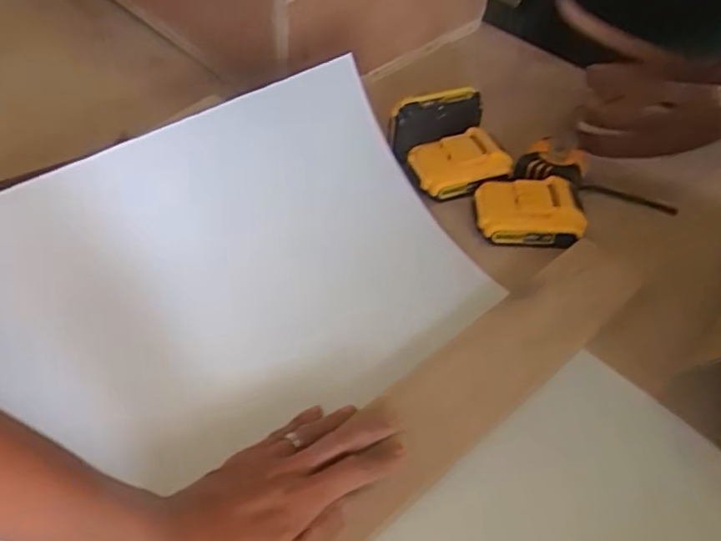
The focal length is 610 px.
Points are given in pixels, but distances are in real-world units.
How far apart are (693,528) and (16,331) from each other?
556mm

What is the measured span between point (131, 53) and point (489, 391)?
2.322 feet

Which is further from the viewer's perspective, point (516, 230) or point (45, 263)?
point (516, 230)

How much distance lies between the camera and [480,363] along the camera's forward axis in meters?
0.53

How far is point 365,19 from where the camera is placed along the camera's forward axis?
2.538 ft

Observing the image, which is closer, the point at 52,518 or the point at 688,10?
the point at 52,518

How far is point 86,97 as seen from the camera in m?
0.83

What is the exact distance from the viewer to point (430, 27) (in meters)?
0.87

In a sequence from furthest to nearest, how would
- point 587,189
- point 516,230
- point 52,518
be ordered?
point 587,189
point 516,230
point 52,518

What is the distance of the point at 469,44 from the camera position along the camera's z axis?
0.95m

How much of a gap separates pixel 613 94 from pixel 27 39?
0.81 metres

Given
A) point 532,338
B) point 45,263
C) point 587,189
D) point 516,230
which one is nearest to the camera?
point 45,263

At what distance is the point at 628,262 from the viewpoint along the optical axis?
622 millimetres

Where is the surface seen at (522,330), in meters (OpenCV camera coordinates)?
(0.148, 0.054, 0.558)

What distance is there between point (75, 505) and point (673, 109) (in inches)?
26.12

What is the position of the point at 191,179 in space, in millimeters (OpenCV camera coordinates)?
(-149, -80, 542)

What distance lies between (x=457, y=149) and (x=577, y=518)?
1.349ft

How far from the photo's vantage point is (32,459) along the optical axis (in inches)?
12.60

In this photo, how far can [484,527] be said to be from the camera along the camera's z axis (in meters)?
0.50

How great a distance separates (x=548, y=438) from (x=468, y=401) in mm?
74

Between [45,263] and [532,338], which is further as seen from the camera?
[532,338]

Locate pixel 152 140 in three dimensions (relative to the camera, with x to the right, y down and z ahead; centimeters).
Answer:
(-17.5, -10.9, 51.5)

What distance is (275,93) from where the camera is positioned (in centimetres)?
57.2
